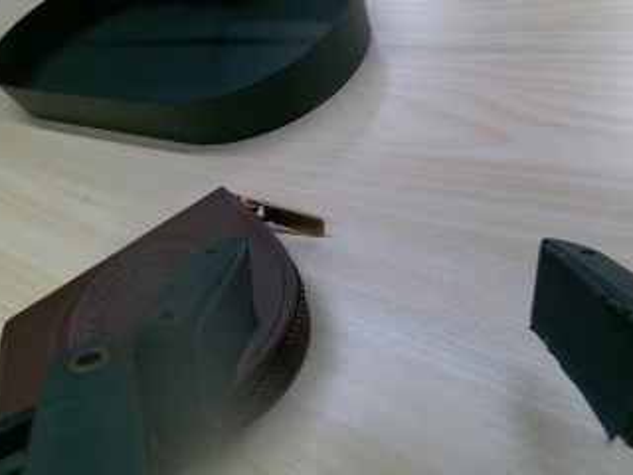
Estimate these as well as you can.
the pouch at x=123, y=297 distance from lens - 15.9 centimeters
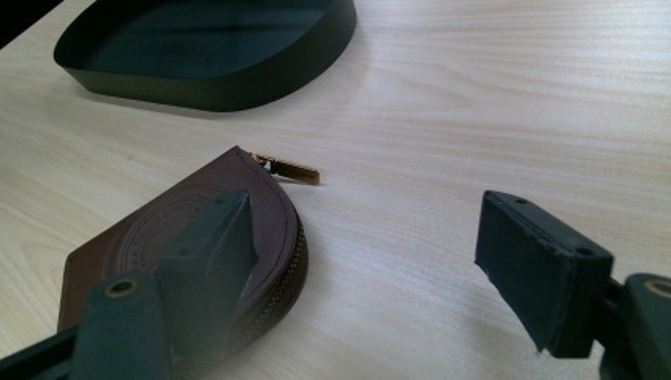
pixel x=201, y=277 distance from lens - 6.7 centimeters
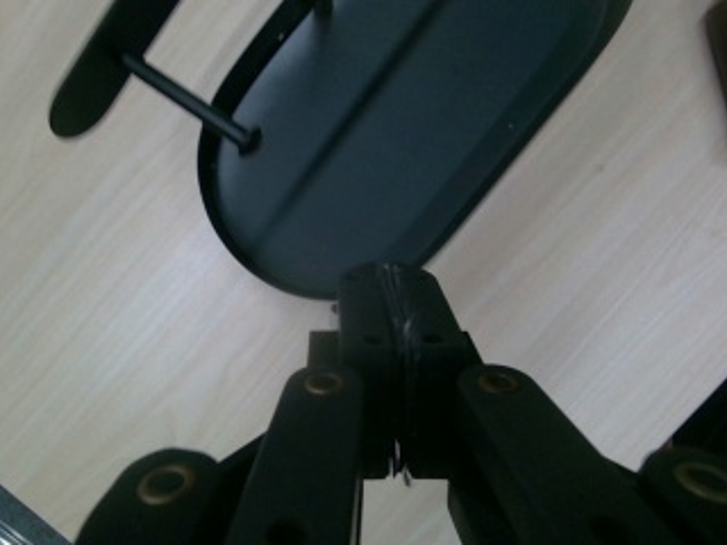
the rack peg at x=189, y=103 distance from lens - 12.3 centimeters
